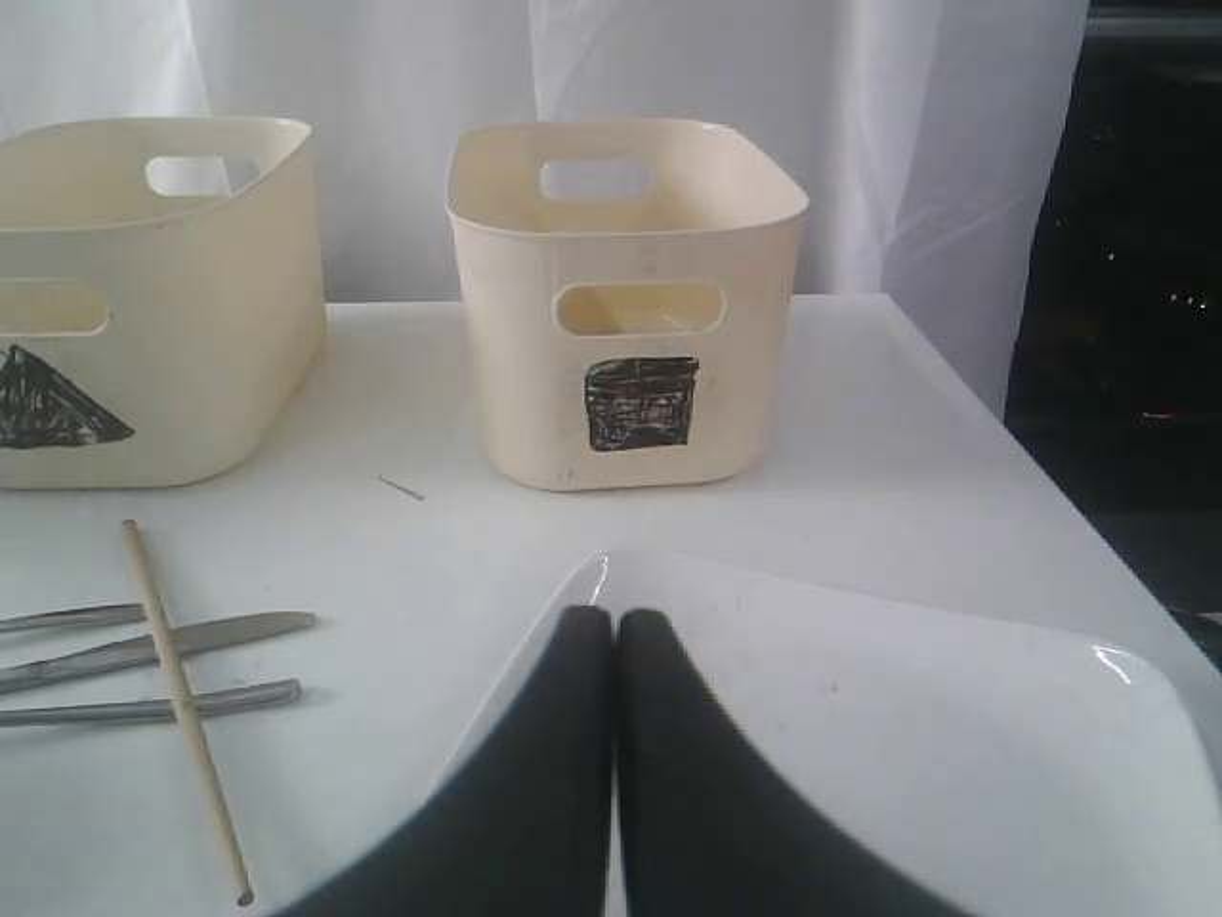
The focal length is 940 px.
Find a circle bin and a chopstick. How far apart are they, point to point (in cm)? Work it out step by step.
Circle bin: at (631, 314), depth ≈ 62.9 cm
Chopstick: at (180, 692), depth ≈ 34.6 cm
Gap across the image ≈ 24.2 cm
Depth gap = 62.9 - 34.6 = 28.3 cm
Total distance = √(gap across the image² + depth gap²) = √(24.2² + 28.3²) = 37.2 cm
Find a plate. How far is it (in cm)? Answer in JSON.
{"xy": [1020, 765], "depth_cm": 31.8}
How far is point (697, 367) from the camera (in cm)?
42.1
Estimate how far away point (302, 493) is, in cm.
46.5
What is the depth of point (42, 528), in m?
0.44
